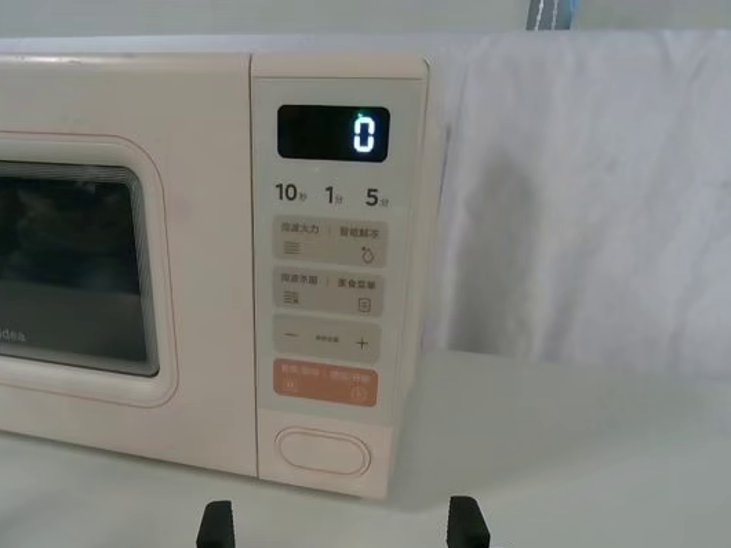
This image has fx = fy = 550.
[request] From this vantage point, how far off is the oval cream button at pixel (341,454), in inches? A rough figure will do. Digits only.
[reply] 13
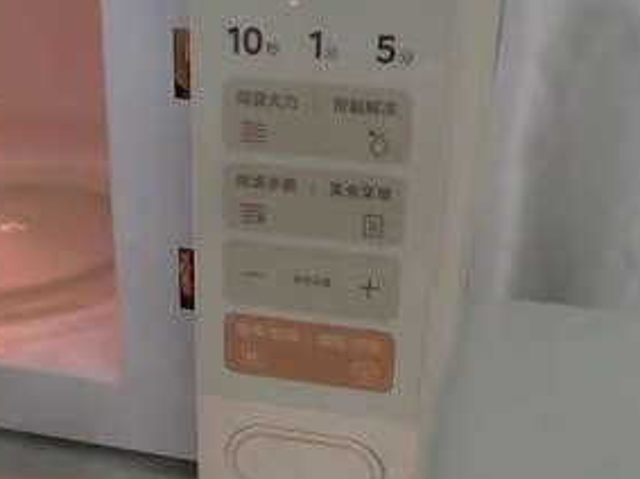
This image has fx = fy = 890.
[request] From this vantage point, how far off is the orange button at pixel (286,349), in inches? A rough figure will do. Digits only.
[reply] 12
